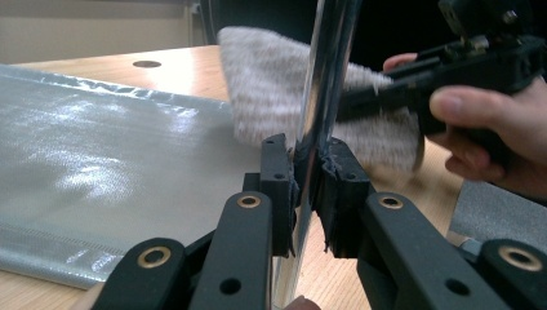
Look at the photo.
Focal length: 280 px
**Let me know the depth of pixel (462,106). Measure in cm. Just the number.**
17.4

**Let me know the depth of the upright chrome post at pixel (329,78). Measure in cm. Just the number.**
7.9

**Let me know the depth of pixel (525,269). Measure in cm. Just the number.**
5.4

